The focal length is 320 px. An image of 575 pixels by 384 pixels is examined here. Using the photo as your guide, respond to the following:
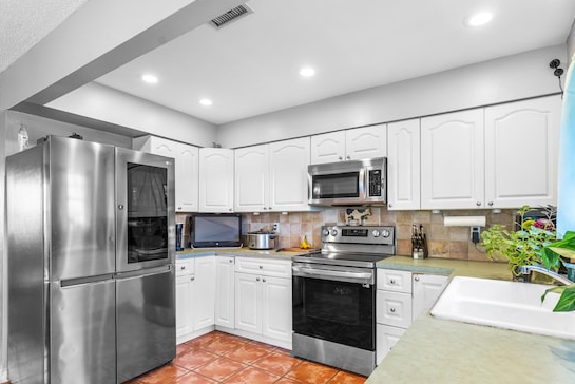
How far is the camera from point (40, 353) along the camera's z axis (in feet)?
6.81

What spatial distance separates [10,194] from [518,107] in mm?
3883

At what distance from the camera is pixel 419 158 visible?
2.72 meters

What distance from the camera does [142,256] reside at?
256cm

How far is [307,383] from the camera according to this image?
239cm

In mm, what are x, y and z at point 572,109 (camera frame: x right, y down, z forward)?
(1452, -419, 1632)

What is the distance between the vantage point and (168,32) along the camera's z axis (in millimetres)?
1516

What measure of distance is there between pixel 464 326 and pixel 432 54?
6.63ft

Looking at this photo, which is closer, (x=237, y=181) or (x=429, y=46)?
(x=429, y=46)

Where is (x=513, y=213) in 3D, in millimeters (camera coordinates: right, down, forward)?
(1782, 174, 2498)

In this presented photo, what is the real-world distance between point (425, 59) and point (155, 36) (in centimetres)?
192

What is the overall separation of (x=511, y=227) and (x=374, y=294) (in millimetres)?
1217

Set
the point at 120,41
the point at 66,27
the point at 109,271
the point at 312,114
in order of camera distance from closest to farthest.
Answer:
the point at 120,41 < the point at 66,27 < the point at 109,271 < the point at 312,114

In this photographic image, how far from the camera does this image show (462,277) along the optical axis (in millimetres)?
1768

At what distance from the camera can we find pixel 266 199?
11.9ft

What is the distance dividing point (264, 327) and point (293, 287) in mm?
602

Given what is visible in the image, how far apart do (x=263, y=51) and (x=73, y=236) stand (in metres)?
1.84

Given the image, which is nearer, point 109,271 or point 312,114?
point 109,271

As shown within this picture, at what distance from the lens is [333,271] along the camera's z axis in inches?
104

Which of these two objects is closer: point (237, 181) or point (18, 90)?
point (18, 90)

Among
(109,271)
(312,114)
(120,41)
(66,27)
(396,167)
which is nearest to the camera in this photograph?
(120,41)

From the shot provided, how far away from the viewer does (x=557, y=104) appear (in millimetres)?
2213

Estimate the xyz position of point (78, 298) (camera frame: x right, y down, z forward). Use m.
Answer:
(-1.43, 0.73, 2.17)
